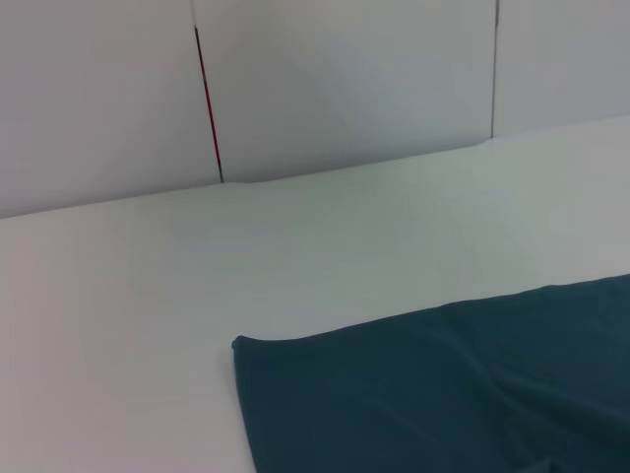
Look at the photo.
the spot at pixel (313, 291) vs the spot at pixel (92, 213) farther:
spot at pixel (92, 213)
camera distance difference the spot at pixel (429, 292) vs the spot at pixel (159, 378) (mm):
70
the spot at pixel (308, 267) depth from viewpoint (mm):
591
the spot at pixel (125, 409) depth (from camera) (mm):
428
the spot at pixel (575, 268) distance from viewpoint (mm):
534
the spot at pixel (308, 267) ↔ the spot at pixel (313, 291) distance (mm):
47
real distance the spot at pixel (575, 268) to the spot at pixel (429, 292) (mm):
132
line length the spot at pixel (92, 213) to the spot at pixel (159, 378) (mm):
394
